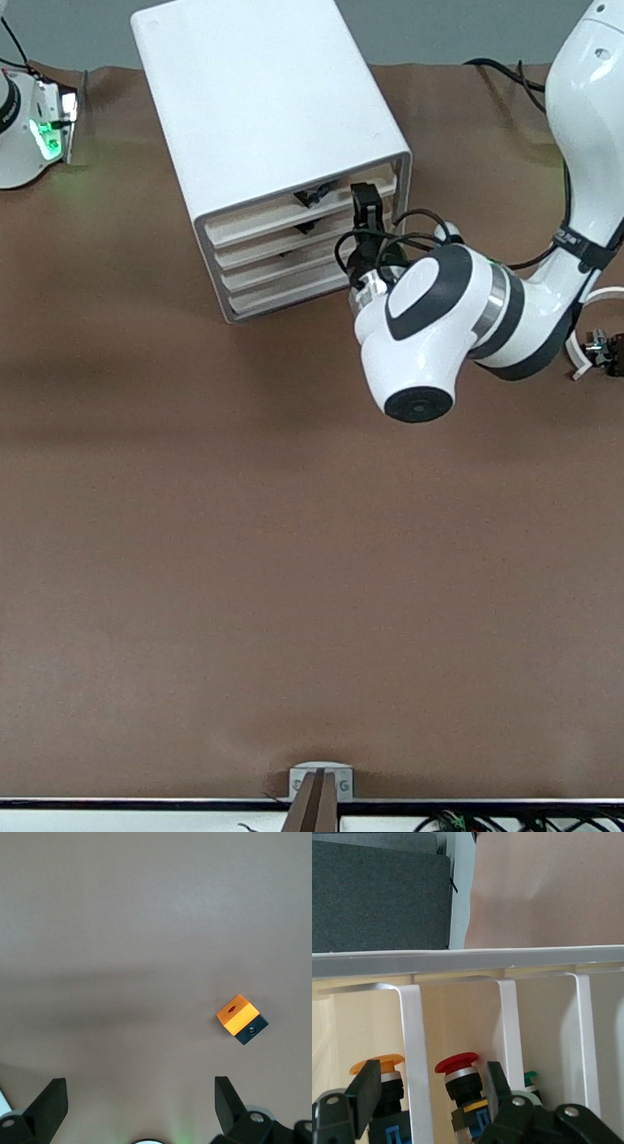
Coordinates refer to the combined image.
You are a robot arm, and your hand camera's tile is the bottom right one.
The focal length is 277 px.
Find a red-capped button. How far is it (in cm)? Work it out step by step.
Position in the image: (457, 1065)
Edges: (436, 1071), (478, 1055)
Apparent size = sqrt((478 - 436)^2 + (1071 - 1055)^2) = 45 px
True size: about 3.8 cm
Depth = focal length * true size / apparent size = 277 * 3.8 / 45 = 23.4 cm
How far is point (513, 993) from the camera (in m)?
0.185
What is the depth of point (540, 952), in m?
0.186
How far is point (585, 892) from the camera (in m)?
0.311
